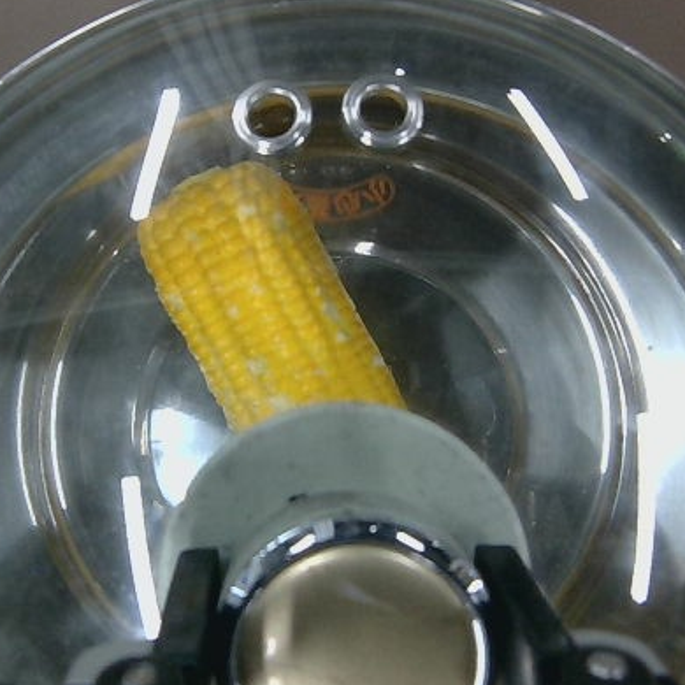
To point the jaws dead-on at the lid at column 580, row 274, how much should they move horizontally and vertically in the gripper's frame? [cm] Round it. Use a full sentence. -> Aligning the claw with the lid at column 580, row 274 in the tool frame takes 8 centimeters to the right and 5 centimeters up.
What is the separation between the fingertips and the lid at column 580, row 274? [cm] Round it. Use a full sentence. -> The Euclidean distance from the gripper fingertips to the lid at column 580, row 274 is 14 centimeters.
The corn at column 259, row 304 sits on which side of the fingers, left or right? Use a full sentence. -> Relative to the end effector, the corn at column 259, row 304 falls on the left.
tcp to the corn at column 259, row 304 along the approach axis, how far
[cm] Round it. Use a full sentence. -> Looking down the gripper's axis, the fingertips are behind the corn at column 259, row 304 by 7 centimeters.
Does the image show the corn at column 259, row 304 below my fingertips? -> No.
